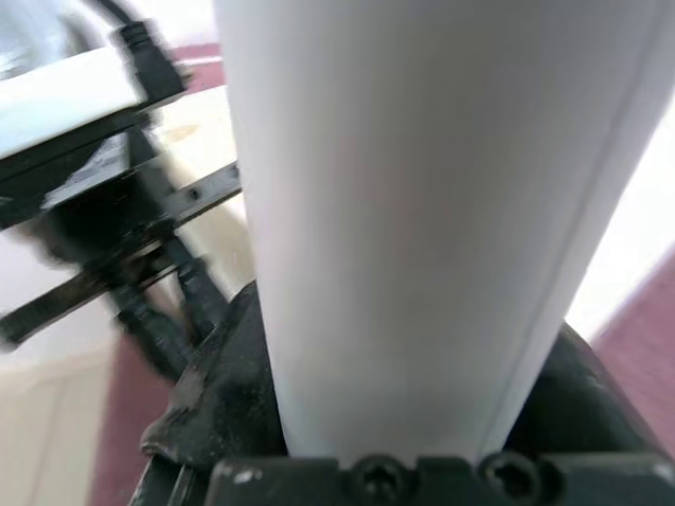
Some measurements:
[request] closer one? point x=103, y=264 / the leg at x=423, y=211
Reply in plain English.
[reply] Closer: the leg at x=423, y=211
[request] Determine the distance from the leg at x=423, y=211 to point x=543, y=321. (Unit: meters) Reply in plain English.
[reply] I get 0.027m.
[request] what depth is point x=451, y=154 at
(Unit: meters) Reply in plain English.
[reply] The camera is 0.046m from point x=451, y=154.
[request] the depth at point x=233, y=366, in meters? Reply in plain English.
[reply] It's roughly 0.061m from the lens.
